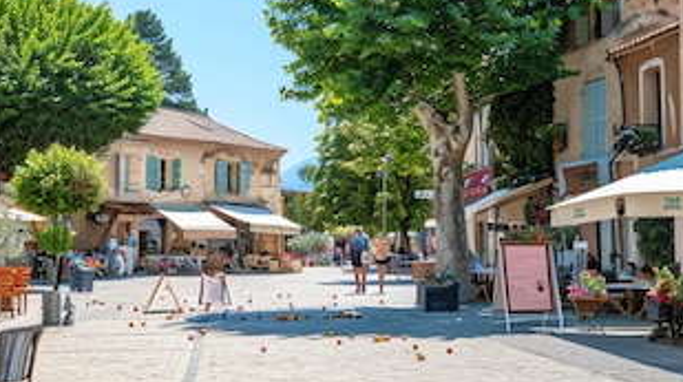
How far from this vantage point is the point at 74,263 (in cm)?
3383

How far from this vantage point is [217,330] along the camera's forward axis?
19.7 m

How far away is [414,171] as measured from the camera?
5658 cm

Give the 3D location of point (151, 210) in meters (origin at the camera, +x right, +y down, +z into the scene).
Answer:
(-7.87, 0.84, 51.82)

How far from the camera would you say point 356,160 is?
188ft

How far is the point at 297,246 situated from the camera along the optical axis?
6244cm

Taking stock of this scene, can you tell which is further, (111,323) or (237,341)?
(111,323)

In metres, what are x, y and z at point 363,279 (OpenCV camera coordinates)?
(0.54, 2.23, 32.24)

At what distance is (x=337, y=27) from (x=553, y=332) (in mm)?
8468

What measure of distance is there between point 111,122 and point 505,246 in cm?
2686

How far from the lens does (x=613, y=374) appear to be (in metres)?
14.0

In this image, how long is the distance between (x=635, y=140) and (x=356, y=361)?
1210cm

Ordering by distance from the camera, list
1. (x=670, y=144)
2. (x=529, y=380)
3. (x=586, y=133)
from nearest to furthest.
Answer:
(x=529, y=380)
(x=670, y=144)
(x=586, y=133)

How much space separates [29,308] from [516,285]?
34.6ft

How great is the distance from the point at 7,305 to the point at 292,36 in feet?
29.5

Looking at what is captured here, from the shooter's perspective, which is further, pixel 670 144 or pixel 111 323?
pixel 670 144

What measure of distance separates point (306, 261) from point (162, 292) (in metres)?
32.2

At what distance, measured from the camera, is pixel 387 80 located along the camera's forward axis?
26949mm

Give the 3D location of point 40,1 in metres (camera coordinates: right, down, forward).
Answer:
(-11.26, -7.13, 46.22)

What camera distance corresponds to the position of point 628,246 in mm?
27794

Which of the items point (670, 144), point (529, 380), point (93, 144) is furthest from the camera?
point (93, 144)

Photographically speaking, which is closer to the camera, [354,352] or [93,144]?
[354,352]

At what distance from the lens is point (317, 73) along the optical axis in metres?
27.4
